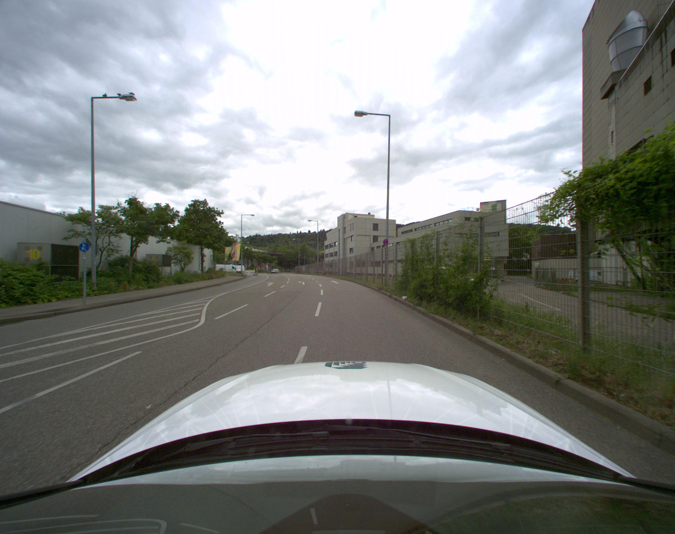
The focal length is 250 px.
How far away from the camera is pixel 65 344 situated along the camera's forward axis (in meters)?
5.34

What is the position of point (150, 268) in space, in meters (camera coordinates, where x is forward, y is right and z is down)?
(20.10, -15.27, 0.21)

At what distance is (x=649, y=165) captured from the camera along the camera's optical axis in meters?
2.51

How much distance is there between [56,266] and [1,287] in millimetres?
3549

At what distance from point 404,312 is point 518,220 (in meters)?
4.47

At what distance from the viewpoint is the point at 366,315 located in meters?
8.00

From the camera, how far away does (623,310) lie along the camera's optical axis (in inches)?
112

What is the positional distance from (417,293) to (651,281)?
7184mm

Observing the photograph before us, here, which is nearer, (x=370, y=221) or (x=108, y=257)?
(x=108, y=257)

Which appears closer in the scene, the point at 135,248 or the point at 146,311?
the point at 146,311

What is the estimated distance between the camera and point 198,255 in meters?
36.5

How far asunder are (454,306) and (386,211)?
10.2 m

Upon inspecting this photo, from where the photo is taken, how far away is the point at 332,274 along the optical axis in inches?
1620

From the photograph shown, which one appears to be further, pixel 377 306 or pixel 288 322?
pixel 377 306

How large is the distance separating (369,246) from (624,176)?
71.1 meters

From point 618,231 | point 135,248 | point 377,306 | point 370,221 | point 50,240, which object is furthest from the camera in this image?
point 370,221

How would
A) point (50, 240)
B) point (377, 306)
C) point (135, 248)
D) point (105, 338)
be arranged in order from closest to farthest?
point (105, 338) < point (377, 306) < point (50, 240) < point (135, 248)

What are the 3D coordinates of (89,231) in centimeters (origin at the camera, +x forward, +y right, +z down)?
(1730, -1731, -231)

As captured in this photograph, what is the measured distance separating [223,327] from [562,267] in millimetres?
7177

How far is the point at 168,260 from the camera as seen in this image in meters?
24.6

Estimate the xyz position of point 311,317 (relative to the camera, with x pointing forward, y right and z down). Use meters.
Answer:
(7.81, -0.95, 1.57)

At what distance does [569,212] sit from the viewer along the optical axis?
11.5 ft

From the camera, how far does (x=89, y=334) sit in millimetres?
6229
